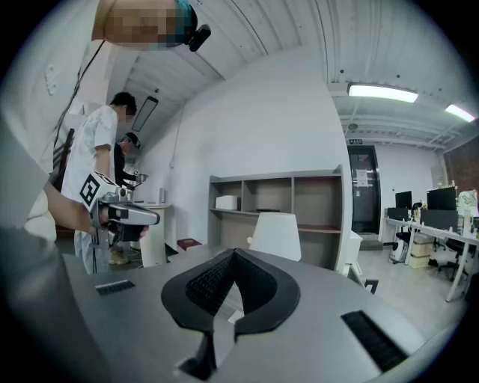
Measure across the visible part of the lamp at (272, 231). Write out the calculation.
True span ≈ 17.6 cm
Opposite edges: (255, 227), (299, 238)
Span in pixels = √((299 − 255)² + (238 − 227)²) = 45 px
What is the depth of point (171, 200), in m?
1.568
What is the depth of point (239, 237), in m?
0.898
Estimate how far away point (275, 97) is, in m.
0.844
